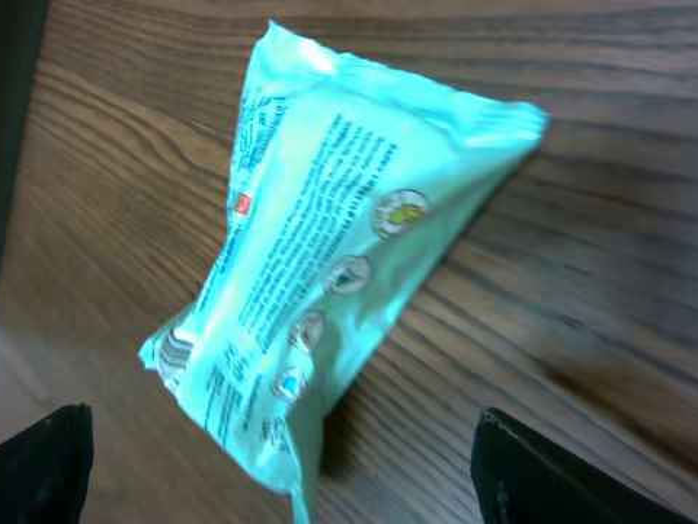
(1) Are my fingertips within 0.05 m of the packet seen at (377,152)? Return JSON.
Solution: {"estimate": false}
